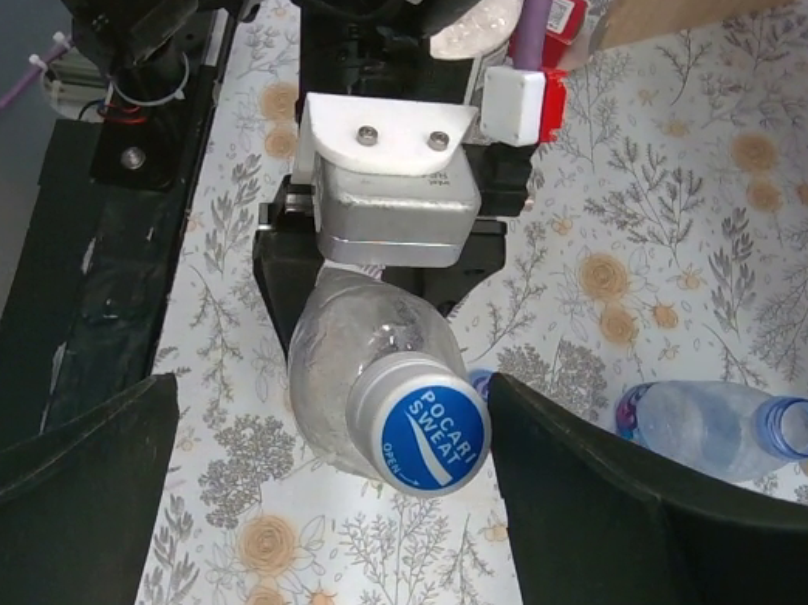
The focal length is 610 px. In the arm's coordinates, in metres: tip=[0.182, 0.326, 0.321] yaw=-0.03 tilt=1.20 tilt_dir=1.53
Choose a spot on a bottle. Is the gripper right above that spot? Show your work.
Bottle: at (386, 406)
Where the gripper would land: (330, 405)
Error right in the image ≈ 0.012 m
Error up in the image ≈ -0.006 m
Image right, in the arm's axes = (cos(yaw), sin(yaw)) = (cos(-0.03), sin(-0.03)) = (1.000, -0.030)
Image up, in the arm's axes = (-sin(yaw), cos(yaw)) = (0.030, 1.000)
Move = error right × image right + error up × image up = 0.012 × (1.000, -0.030) + (-0.006) × (0.030, 1.000) = (0.012, -0.006) m
New position = tip + move = (0.182, 0.326) + (0.012, -0.006) = (0.194, 0.320) m
Distance to move = √(0.012² + (-0.006)²) = 0.013 m
Lined up (within 0.02 m)? 0.013 < 0.02, so yes
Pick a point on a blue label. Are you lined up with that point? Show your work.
Blue label: at (434, 437)
Where the gripper would land: (330, 405)
Error right in the image ≈ 0.023 m
Error up in the image ≈ -0.012 m
Image right, in the arm's axes = (cos(yaw), sin(yaw)) = (cos(-0.03), sin(-0.03)) = (1.000, -0.030)
Image up, in the arm's axes = (-sin(yaw), cos(yaw)) = (0.030, 1.000)
Move = error right × image right + error up × image up = 0.023 × (1.000, -0.030) + (-0.012) × (0.030, 1.000) = (0.023, -0.013) m
New position = tip + move = (0.182, 0.326) + (0.023, -0.013) = (0.205, 0.313) m
Distance to move = √(0.023² + (-0.013)²) = 0.026 m
Lined up (within 0.02 m)? 0.026 ≥ 0.02, so no
